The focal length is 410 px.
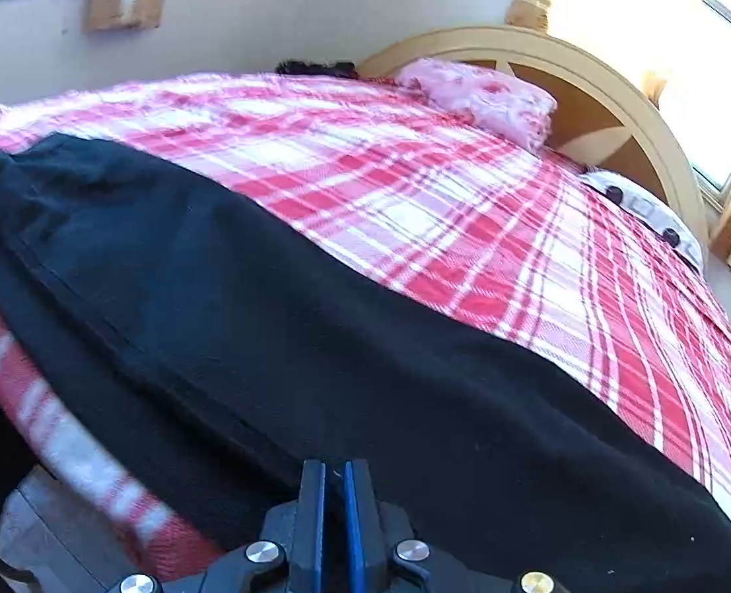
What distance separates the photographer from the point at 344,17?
1790mm

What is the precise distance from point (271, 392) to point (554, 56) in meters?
1.919

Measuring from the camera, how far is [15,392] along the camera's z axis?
137 millimetres

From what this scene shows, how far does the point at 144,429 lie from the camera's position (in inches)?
5.28

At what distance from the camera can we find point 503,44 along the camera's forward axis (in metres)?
1.513

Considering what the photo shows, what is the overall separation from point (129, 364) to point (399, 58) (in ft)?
6.636

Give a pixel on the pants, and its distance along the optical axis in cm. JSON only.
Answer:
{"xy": [324, 332], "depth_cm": 18.1}

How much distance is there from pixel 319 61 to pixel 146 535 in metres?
2.308

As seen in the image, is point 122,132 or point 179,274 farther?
point 122,132

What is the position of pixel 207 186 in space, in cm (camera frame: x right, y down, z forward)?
(-10.3, -7.7, 25.2)

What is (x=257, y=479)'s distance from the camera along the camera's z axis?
0.130 m

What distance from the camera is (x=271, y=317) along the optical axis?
18.1cm

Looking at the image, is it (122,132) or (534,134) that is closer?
(122,132)

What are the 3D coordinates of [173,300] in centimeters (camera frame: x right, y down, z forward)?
(-9.1, 0.0, 17.8)

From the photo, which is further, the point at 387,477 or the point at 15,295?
the point at 15,295

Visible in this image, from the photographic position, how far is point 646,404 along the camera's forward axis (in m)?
0.221

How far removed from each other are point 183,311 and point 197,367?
3.5 cm

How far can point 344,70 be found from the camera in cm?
179.2
